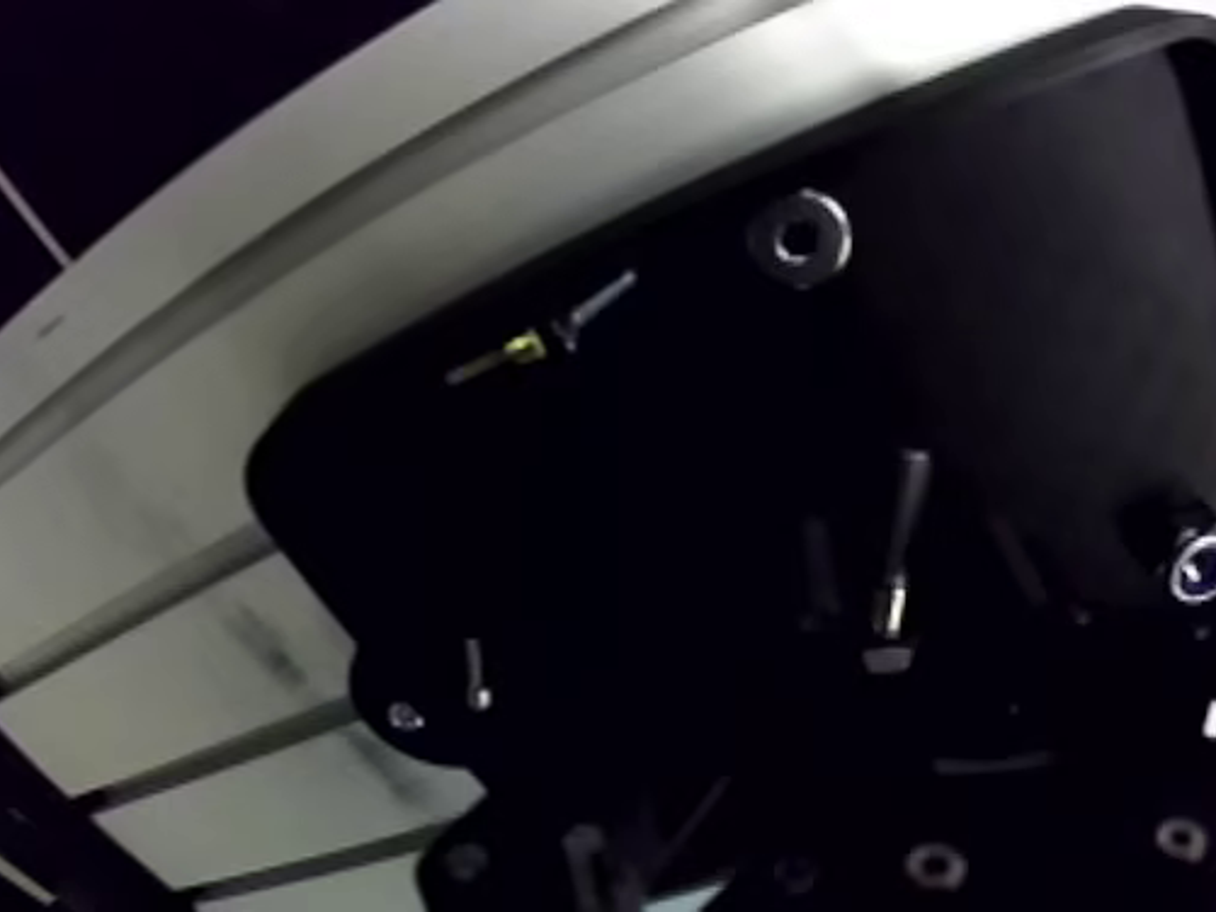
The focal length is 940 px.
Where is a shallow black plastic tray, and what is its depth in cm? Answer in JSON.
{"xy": [1054, 294], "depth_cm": 16.3}
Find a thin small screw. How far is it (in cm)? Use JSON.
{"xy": [527, 345], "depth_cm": 15.8}
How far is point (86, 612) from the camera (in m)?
0.195
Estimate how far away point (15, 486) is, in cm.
17.7
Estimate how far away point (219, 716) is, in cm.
21.2
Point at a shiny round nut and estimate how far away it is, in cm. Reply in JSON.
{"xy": [799, 236], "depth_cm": 15.6}
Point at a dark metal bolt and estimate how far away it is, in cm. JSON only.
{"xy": [894, 563], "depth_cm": 18.0}
